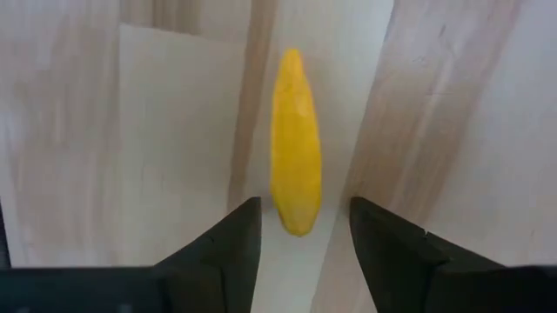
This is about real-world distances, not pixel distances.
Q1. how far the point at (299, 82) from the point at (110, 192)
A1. The straight-line distance between the point at (299, 82) and the point at (110, 192) is 8.7 centimetres.

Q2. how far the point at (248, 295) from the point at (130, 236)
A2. The straight-line distance between the point at (248, 295) and the point at (130, 236) is 6.6 centimetres.

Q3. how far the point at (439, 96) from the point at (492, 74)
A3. The straight-line distance between the point at (439, 96) and the point at (492, 74) is 1.6 centimetres.

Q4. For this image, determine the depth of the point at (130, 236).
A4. The range from the camera to the point at (130, 236) is 11.8 centimetres.

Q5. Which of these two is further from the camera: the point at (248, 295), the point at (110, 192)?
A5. Between the point at (110, 192) and the point at (248, 295), the one that lies farther from the camera is the point at (110, 192).

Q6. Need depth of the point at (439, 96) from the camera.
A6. The point at (439, 96) is at a depth of 9.1 centimetres.

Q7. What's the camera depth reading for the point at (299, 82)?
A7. Along the camera's viewing axis, the point at (299, 82) is 8.3 centimetres out.

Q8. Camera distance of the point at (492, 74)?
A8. Seen from the camera, the point at (492, 74) lies at a depth of 8.7 centimetres.

